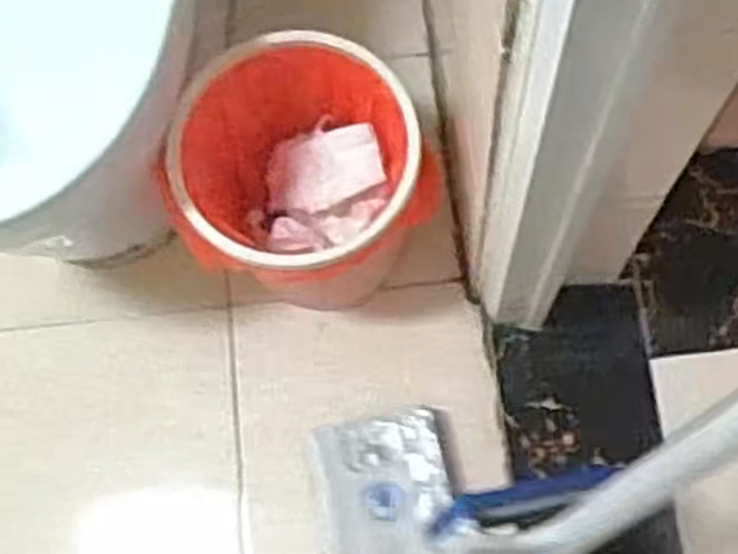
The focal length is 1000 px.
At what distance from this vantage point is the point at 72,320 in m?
1.197

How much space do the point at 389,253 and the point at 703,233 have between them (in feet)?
1.210

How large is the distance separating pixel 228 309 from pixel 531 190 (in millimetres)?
539

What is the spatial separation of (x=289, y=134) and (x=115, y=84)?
217 millimetres

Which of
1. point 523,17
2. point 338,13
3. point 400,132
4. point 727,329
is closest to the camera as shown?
point 523,17

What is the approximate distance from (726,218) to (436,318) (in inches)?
14.28

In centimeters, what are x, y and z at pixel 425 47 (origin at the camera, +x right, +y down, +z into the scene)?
(7.3, -29.3, 128.3)

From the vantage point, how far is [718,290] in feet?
3.699

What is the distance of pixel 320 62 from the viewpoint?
1.011 metres

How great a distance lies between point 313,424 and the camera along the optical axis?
115.6cm

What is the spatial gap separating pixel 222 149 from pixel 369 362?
0.296 m

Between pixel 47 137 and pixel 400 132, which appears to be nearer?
pixel 400 132

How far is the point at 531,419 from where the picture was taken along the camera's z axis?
110.6 centimetres

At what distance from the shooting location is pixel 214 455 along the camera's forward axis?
1.179 meters

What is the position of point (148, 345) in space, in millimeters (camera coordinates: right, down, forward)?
(-258, 81, 1202)

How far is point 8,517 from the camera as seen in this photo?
1.158 m

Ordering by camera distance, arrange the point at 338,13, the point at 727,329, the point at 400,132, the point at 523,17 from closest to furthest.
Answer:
the point at 523,17
the point at 400,132
the point at 727,329
the point at 338,13

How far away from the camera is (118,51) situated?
3.749ft

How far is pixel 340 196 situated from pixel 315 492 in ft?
1.099

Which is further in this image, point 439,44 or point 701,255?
point 439,44

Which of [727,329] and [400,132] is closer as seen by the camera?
[400,132]

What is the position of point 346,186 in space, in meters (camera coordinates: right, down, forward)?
(-0.023, -0.094, 1.053)

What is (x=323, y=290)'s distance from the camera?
3.894ft
